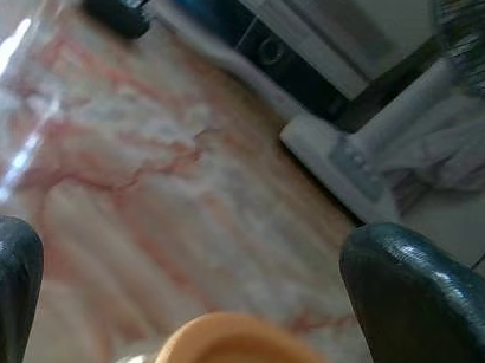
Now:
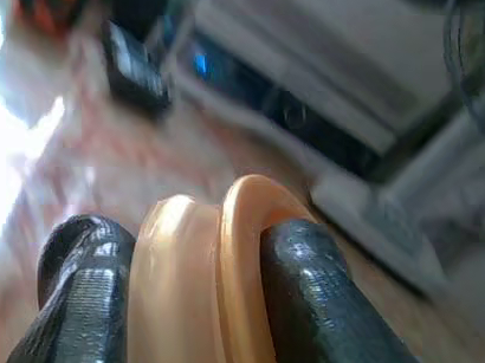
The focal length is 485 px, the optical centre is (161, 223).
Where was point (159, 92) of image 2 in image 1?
[134, 11]
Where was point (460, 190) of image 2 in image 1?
[423, 142]
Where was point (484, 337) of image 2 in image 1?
hidden
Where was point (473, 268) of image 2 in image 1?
[425, 219]
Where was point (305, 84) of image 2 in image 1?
[284, 20]
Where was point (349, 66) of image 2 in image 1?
[330, 4]
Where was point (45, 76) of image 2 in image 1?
out of view
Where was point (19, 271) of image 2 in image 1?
out of view
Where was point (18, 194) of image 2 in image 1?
out of view
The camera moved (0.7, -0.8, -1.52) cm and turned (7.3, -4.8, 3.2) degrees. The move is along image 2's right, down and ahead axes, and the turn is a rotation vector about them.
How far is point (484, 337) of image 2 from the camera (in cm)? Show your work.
In image 1: hidden, so can't triangulate
Estimated depth ≈ 77.0 cm
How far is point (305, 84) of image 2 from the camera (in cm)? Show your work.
In image 1: (284, 20)
Lens distortion: small
Without the rotation = (284, 20) rotated by (-7.3, 4.8, -3.2) degrees = (312, 78)
Parallax in x = 312 − 305 = 7 px, too small to triangulate
Estimated depth ≈ 89.4 cm
